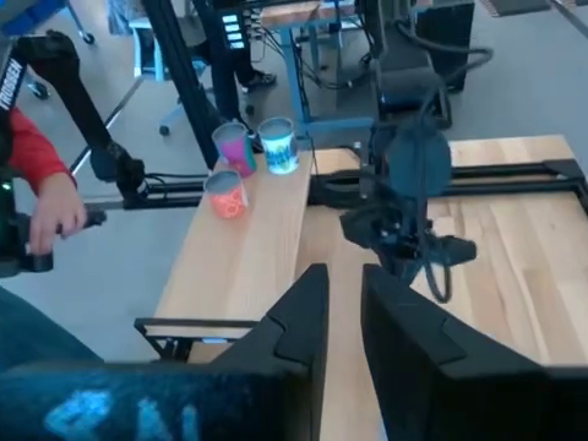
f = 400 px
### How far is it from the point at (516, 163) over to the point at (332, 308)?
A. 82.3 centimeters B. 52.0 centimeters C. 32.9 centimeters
B. 52.0 centimeters

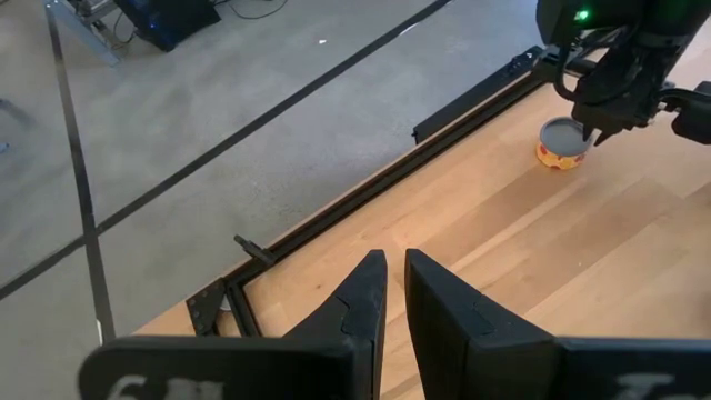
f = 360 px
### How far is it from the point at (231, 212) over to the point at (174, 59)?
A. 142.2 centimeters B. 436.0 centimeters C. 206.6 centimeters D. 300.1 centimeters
A. 142.2 centimeters

